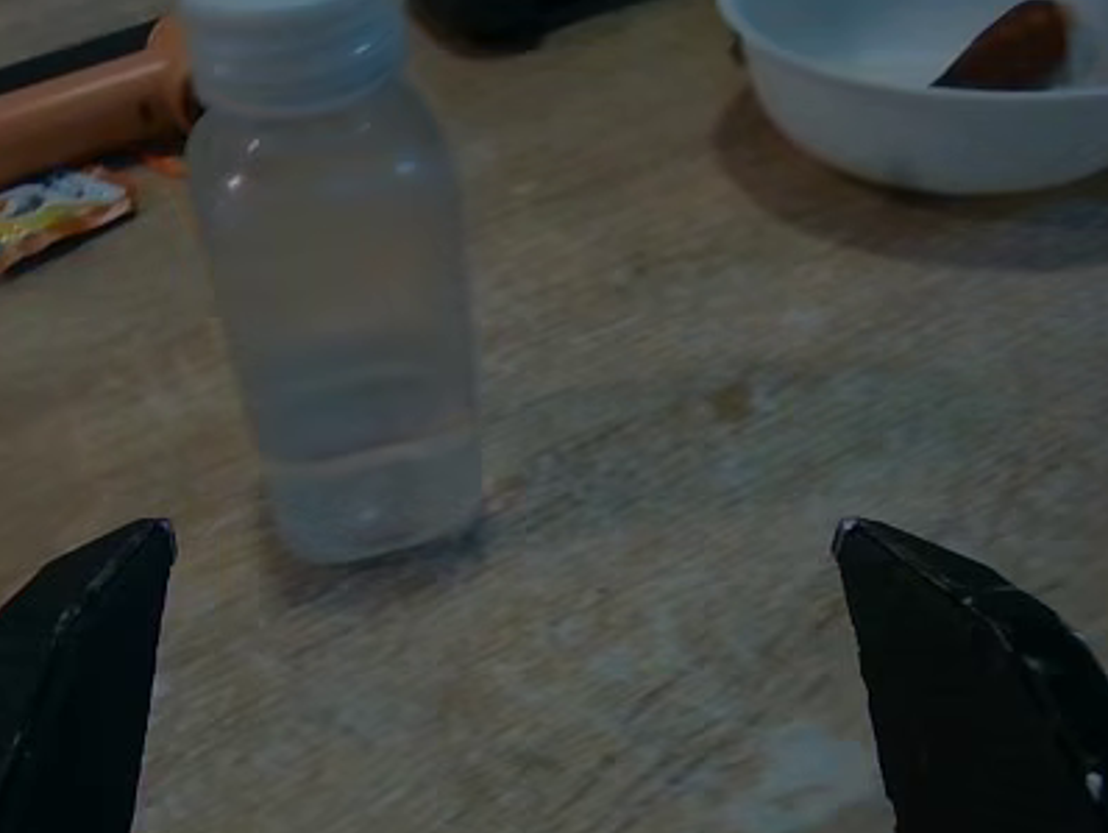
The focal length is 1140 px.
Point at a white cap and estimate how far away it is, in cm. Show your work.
Position in the image: (293, 12)
Endpoints: (187, 43), (398, 4)
Span in the image = √((398 − 187)² + (43 − 4)²) = 215 px
Physical span ≈ 3.6 cm
Depth = focal length × physical span ÷ span in the image = 1140 × 3.6 ÷ 215 = 19.1 cm
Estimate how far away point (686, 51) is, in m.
0.466
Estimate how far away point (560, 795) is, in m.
0.214
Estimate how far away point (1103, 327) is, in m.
0.307
